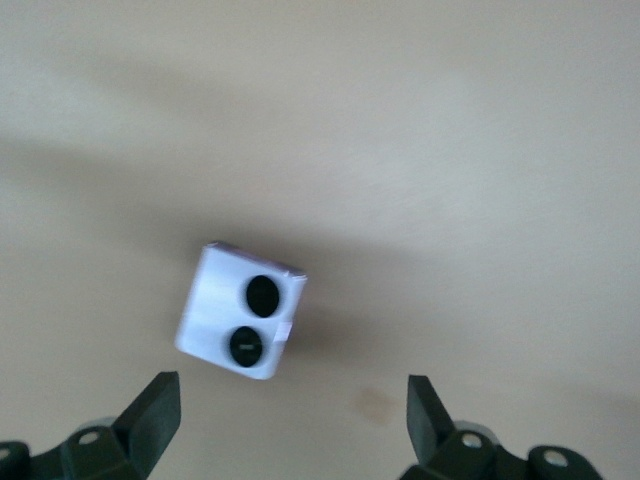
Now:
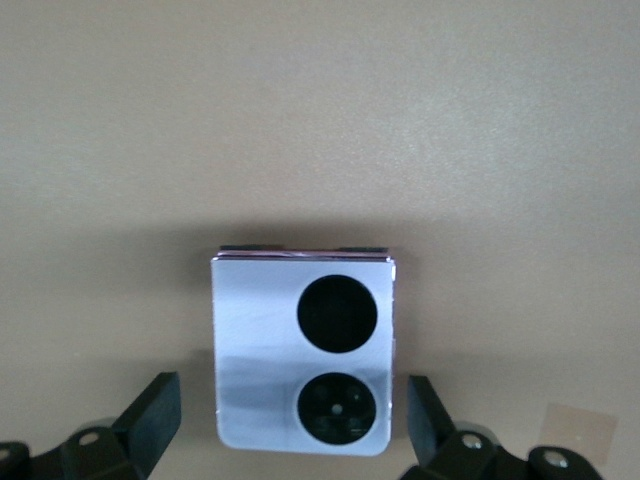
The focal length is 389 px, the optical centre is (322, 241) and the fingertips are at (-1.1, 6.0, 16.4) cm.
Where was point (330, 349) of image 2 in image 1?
[252, 313]
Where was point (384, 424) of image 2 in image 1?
[271, 364]
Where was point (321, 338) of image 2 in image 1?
[249, 306]
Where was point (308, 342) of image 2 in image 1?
[243, 306]
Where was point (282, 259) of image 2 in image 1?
[242, 259]
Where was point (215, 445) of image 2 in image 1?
[174, 348]
